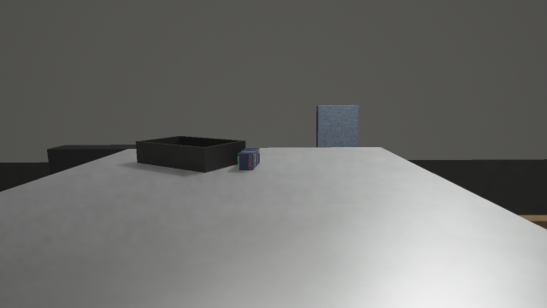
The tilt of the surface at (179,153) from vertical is 0 degrees.
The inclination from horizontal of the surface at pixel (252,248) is 0 degrees.
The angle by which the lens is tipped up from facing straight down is 81 degrees.
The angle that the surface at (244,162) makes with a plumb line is 0 degrees.
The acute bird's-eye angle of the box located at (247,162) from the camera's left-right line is 82 degrees.
